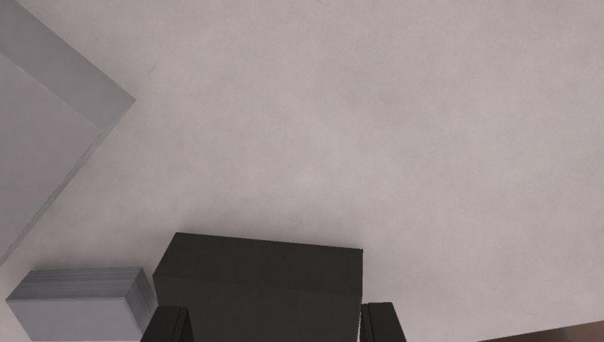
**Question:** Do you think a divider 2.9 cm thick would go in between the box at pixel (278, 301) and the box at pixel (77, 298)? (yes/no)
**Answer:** no

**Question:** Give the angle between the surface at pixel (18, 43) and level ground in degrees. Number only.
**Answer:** 90

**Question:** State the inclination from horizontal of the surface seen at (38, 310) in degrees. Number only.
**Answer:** 0

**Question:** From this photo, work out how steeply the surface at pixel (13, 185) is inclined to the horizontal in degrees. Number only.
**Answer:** 0

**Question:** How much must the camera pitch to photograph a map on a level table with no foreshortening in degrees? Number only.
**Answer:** 32

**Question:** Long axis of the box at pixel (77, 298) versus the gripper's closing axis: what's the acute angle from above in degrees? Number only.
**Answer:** 8

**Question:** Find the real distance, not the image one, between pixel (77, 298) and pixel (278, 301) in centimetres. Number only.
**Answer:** 9.0

